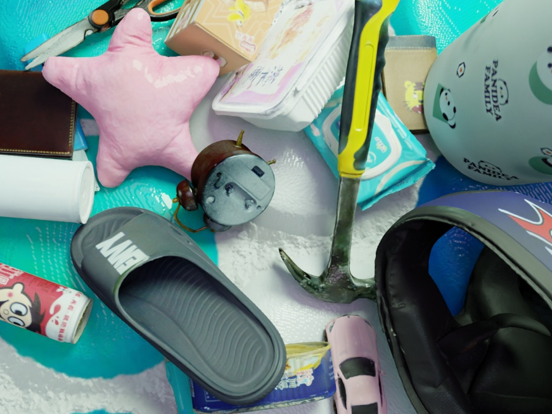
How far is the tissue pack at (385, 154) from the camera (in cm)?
63.9
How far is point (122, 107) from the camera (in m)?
0.586
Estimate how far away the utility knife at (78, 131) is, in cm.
65.7
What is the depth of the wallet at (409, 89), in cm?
67.9
